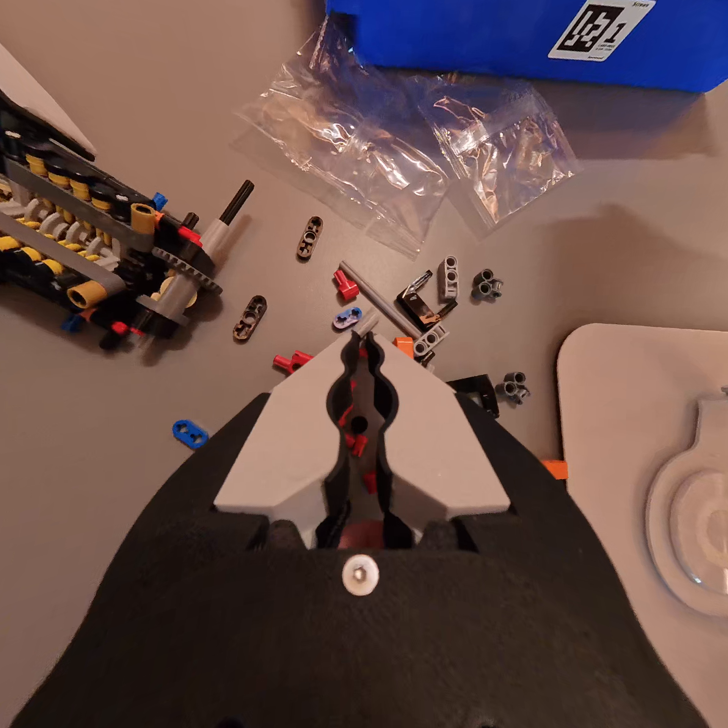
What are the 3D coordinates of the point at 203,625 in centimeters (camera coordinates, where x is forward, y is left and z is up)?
(4.4, 2.3, -3.7)

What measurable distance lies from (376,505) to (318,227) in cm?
14.1

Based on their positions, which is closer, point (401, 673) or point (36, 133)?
point (401, 673)

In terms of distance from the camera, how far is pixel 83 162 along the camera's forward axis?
0.377ft

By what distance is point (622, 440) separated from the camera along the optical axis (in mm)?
170

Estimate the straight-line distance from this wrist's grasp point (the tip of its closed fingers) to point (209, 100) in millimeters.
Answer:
146

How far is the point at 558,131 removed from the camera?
0.616 feet

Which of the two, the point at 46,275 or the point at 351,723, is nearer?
the point at 351,723

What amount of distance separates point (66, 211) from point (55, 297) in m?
0.034

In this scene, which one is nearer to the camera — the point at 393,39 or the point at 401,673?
the point at 401,673

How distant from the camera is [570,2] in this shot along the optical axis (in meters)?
0.154

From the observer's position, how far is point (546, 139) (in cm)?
18.5

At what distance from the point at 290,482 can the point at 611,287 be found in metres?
0.219

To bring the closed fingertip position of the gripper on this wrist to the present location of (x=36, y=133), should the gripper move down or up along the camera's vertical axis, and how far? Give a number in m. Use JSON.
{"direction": "up", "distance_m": 0.071}

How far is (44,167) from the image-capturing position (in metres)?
0.109

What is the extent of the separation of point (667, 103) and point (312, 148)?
261 mm

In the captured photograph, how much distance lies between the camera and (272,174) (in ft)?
0.523

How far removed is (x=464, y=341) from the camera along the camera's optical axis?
0.166 metres

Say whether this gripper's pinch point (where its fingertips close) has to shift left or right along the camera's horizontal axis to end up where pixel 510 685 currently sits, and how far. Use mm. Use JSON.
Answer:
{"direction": "right", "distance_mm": 18}

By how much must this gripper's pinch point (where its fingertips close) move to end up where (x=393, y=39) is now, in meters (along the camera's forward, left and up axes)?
(0.010, -0.015, 0.158)

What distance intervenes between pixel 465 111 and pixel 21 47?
22.1cm

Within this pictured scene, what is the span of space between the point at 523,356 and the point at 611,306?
70 millimetres

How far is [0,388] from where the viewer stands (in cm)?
12.5

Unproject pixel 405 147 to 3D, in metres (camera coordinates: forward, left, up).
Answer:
(0.169, -0.023, 0.120)

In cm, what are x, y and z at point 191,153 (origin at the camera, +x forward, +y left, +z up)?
(15.3, 8.6, 10.5)

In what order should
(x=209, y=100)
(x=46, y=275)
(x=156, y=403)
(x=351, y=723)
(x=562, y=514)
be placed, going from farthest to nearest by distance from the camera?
(x=209, y=100), (x=156, y=403), (x=46, y=275), (x=562, y=514), (x=351, y=723)

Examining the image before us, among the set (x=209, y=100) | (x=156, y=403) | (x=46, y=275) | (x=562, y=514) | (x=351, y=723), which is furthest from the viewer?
(x=209, y=100)
